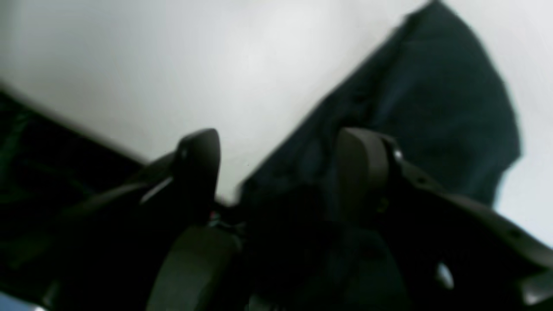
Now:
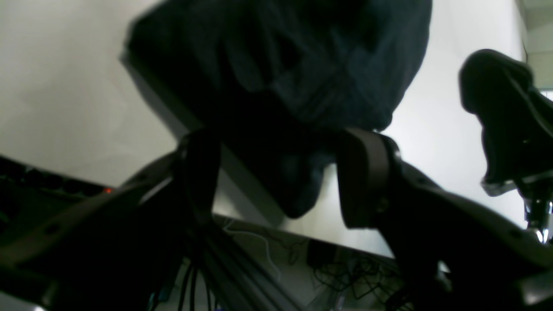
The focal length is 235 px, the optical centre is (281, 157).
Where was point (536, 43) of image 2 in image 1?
out of view
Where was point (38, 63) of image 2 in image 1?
[261, 155]
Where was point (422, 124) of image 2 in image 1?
[535, 202]
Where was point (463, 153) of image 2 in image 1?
out of view
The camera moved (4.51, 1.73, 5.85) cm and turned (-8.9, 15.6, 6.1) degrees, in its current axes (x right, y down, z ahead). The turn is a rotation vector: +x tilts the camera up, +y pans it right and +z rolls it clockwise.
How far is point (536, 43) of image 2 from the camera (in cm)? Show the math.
Same point in image 1: out of view, so can't triangulate
Estimated depth ≈ 54.8 cm
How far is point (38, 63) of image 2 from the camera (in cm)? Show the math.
Same point in image 1: (261, 155)
Lens distortion: too large to triangulate
Estimated depth ≈ 10.0 cm
